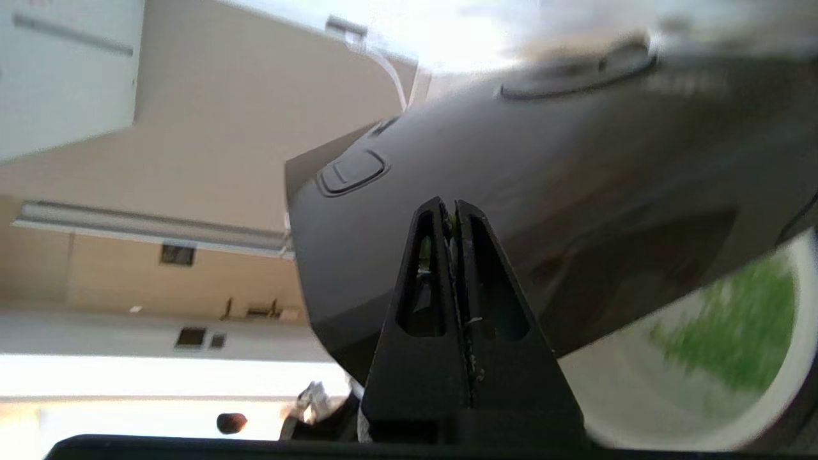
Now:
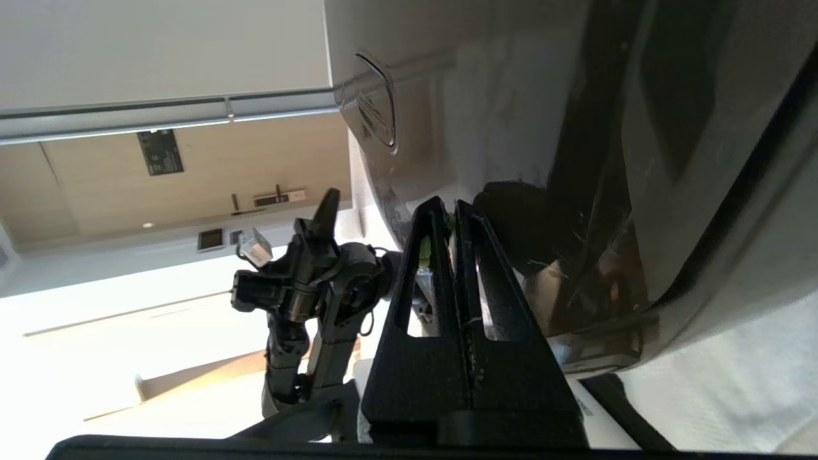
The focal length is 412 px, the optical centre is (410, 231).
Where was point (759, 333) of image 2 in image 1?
out of view
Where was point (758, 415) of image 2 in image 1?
out of view
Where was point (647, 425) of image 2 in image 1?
out of view
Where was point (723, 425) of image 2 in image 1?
out of view
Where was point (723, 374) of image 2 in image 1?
out of view
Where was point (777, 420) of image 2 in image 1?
out of view
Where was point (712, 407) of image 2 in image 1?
out of view
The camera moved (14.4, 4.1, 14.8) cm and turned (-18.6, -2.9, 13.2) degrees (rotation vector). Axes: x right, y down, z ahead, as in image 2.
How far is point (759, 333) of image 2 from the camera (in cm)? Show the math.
Match in image 1: out of view, so can't triangulate
Depth ≈ 25.2 cm
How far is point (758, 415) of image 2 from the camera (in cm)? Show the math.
Match in image 1: out of view, so can't triangulate
Depth ≈ 26.1 cm
